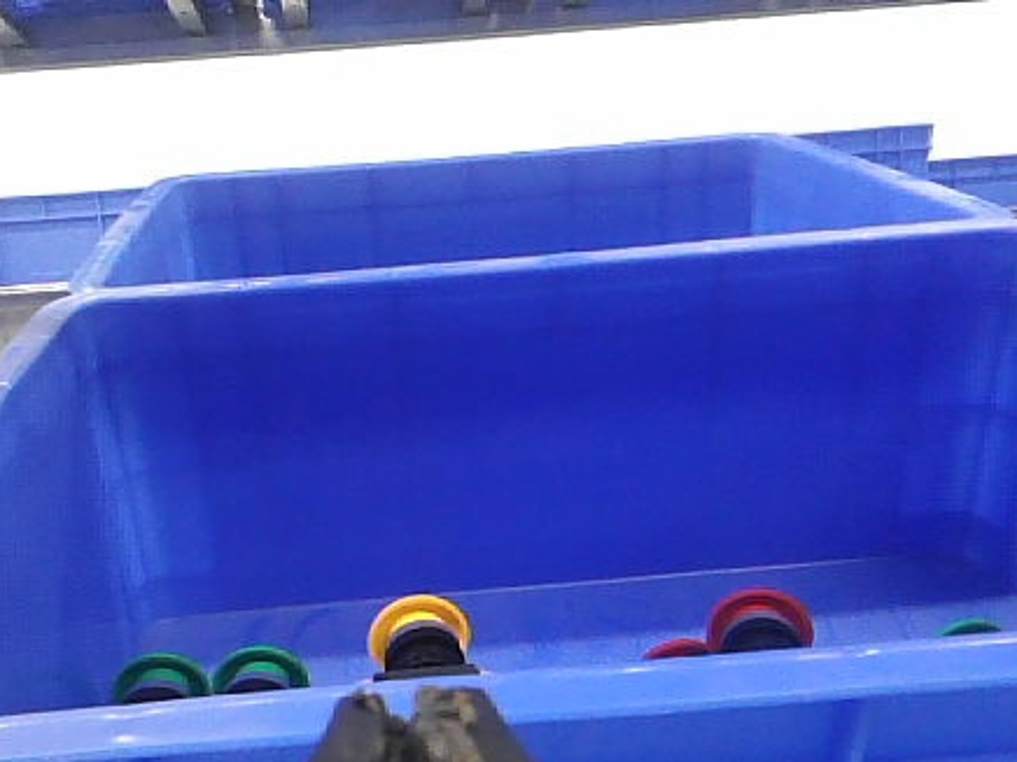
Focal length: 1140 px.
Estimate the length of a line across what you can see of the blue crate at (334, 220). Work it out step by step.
Physical size ~ 42.2 cm
Edges: (109, 235), (898, 177)
Size in pixels = sqrt((898 - 109)**2 + (235 - 177)**2) = 791 px
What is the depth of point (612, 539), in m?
0.541
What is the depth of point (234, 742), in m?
0.202
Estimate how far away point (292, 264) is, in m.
0.804
